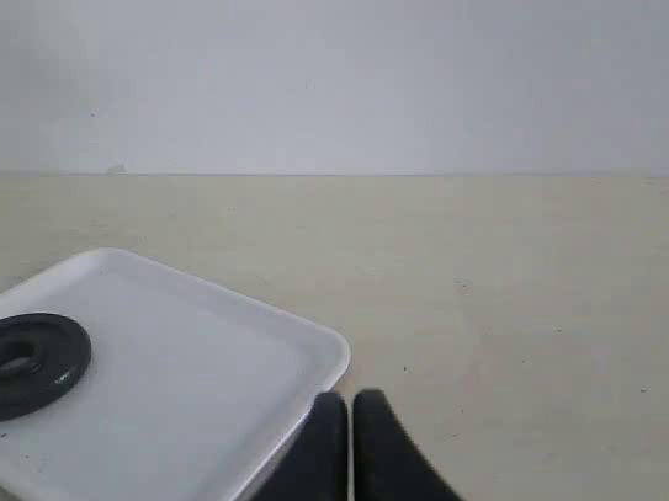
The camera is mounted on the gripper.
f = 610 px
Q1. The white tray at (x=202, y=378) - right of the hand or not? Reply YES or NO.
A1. NO

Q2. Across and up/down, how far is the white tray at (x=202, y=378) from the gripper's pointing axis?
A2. Move 9.3 cm to the left and 12.9 cm down.

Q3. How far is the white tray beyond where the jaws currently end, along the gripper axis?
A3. I'd say 24.0 cm.

